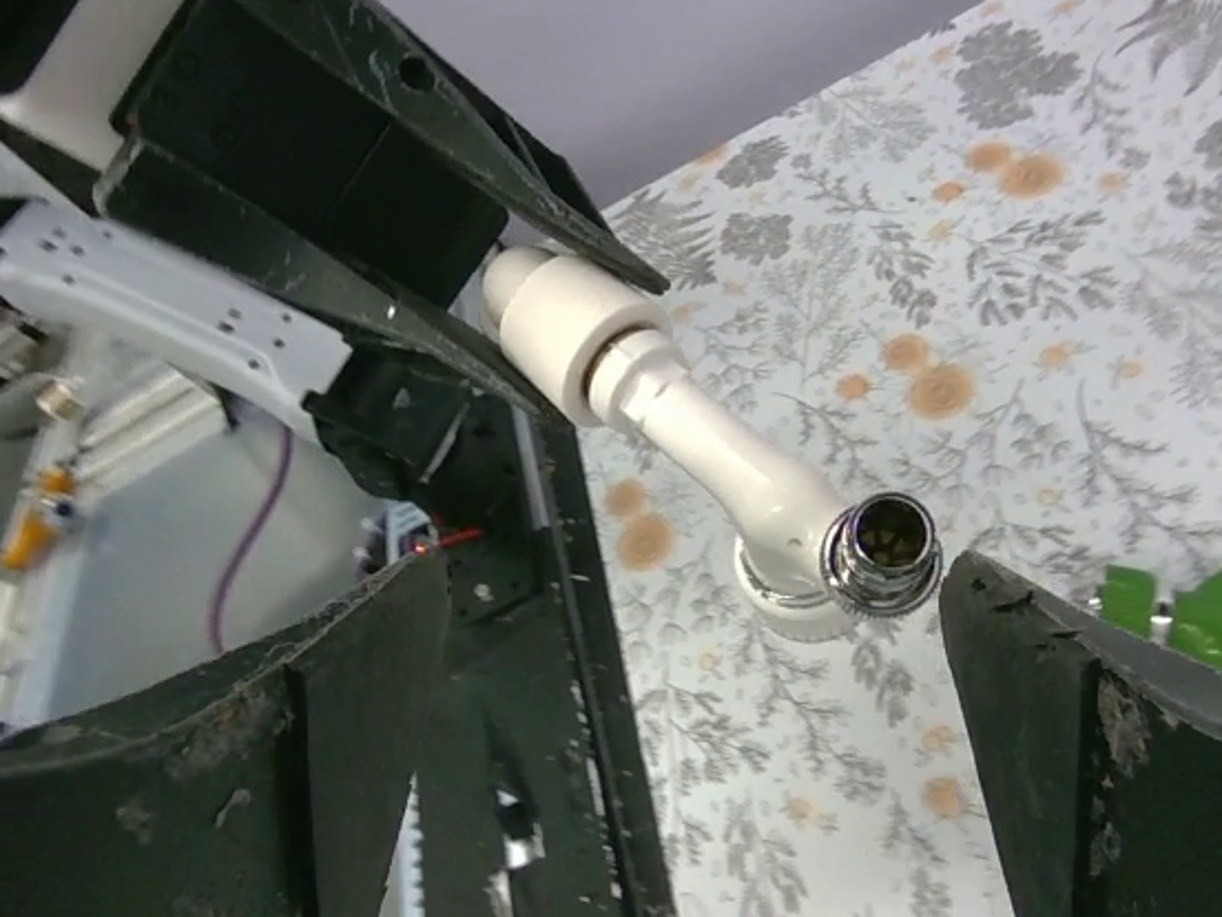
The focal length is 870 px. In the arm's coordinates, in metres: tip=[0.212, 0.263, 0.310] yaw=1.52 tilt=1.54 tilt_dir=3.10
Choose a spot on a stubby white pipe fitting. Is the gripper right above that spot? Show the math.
Stubby white pipe fitting: pixel (824, 561)
Where the gripper would land: (955, 896)
Error right in the image ≈ 0.017 m, after correcting for the viewing angle (in raw pixels, the point is left of the landing spot)
Error up in the image ≈ 0.012 m
Image right, in the arm's axes = (cos(yaw), sin(yaw)) = (cos(1.52), sin(1.52)) = (0.051, 0.999)
Image up, in the arm's axes = (-sin(yaw), cos(yaw)) = (-0.999, 0.051)
Move = error right × image right + error up × image up = 0.017 × (0.051, 0.999) + 0.012 × (-0.999, 0.051) = (-0.011, 0.018) m
Goal = tip + move = (0.212, 0.263) + (-0.011, 0.018) = (0.201, 0.281) m
Length of the move = √((-0.011)² + 0.018²) = 0.021 m
Lined up (within 0.02 m)? 0.021 ≥ 0.02, so no
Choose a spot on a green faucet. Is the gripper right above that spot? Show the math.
Green faucet: pixel (1207, 623)
Where the gripper would land: (955, 896)
Error right in the image ≈ 0.127 m
Error up in the image ≈ 0.090 m
Image right, in the arm's axes = (cos(yaw), sin(yaw)) = (cos(1.52), sin(1.52)) = (0.051, 0.999)
Image up, in the arm's axes = (-sin(yaw), cos(yaw)) = (-0.999, 0.051)
Move = error right × image right + error up × image up = 0.127 × (0.051, 0.999) + 0.090 × (-0.999, 0.051) = (-0.083, 0.131) m
Goal = tip + move = (0.212, 0.263) + (-0.083, 0.131) = (0.129, 0.394) m
Length of the move = √((-0.083)² + 0.131²) = 0.155 m
Lined up (within 0.02 m)? 0.155 ≥ 0.02, so no
